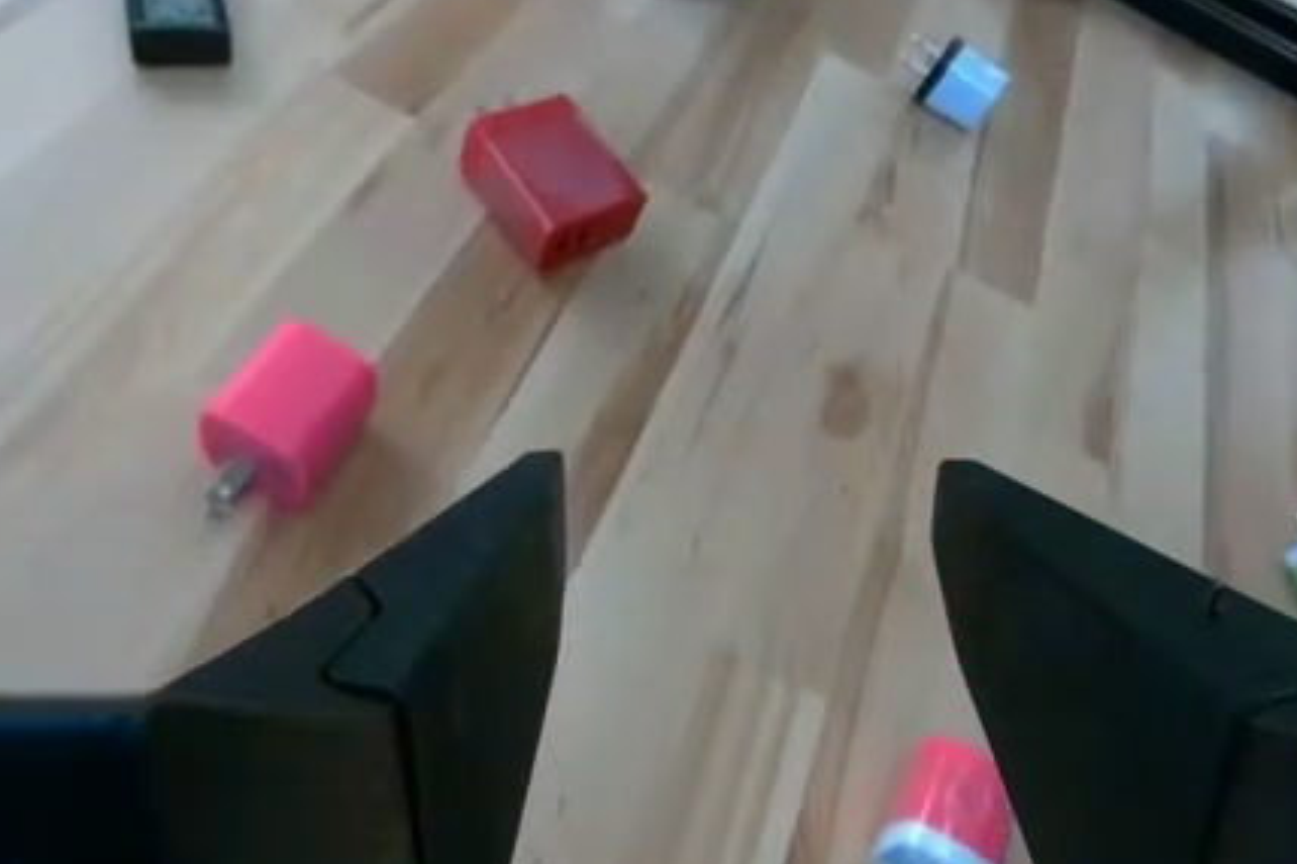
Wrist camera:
From the image, the width of the red block at (565,198) is estimated at 63 mm.
The real width of the pink charger at (280,422) is roughly 36 mm.
Lengthwise, the pink charger at (280,422) comes in at around 57 mm.
